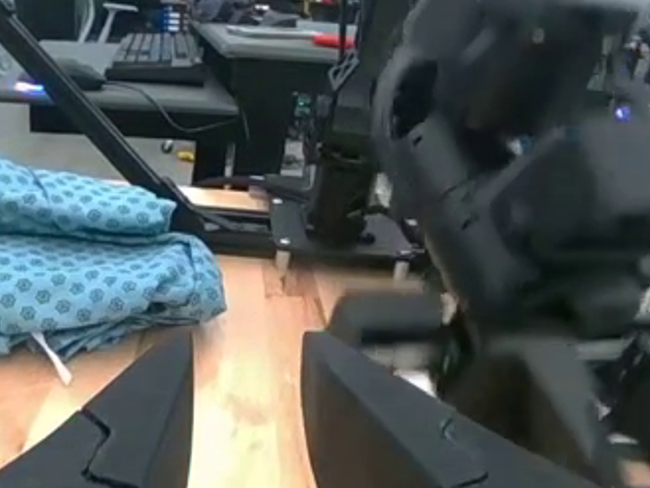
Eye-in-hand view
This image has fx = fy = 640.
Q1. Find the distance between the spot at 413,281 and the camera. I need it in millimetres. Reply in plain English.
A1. The range from the camera to the spot at 413,281 is 593mm.

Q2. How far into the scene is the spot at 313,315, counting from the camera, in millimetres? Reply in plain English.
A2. The distance from the camera to the spot at 313,315 is 508mm.

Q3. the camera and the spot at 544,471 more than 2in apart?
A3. yes

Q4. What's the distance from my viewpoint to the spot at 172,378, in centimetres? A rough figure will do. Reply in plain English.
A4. Relative to the camera, the spot at 172,378 sits at a depth of 8cm.

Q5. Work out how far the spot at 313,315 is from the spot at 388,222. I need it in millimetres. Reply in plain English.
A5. distance from the spot at 313,315 to the spot at 388,222 is roughly 172mm

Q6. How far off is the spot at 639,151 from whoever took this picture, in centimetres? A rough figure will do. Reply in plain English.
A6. The distance from the camera to the spot at 639,151 is 22cm.

